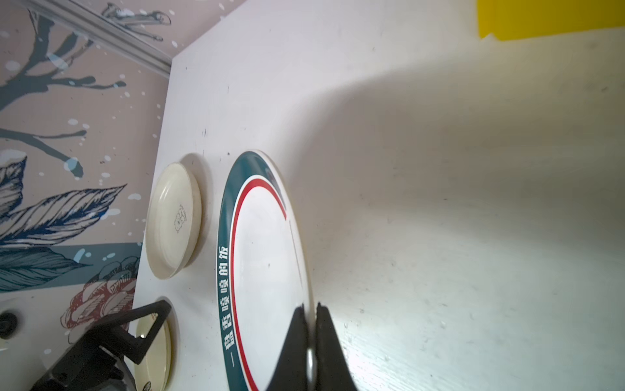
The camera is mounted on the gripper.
### Check: the spot at pixel column 409, row 151 nearer than 40 cm to camera? Return a boolean.
True

### Find the depth of the spot at pixel column 348, row 372. [centimetres] Round it.
Roughly 6 cm

### How much distance separates the camera from the spot at pixel column 435, row 255 (centimetres)? Round it.
Roughly 17 cm

### Which is more close to camera, the spot at pixel column 93, row 316 or the spot at pixel column 239, row 158?
The spot at pixel column 239, row 158

### Of the spot at pixel column 514, row 275 and the spot at pixel column 425, row 245, which has the smaller depth?
The spot at pixel column 514, row 275

### Distance, the spot at pixel column 348, row 372 to the spot at pixel column 425, row 245 (centimetres)? Round it.
Roughly 14 cm

### distance from the spot at pixel column 93, row 316 to the spot at pixel column 239, row 158 (centimetres)? Round it.
Roughly 66 cm

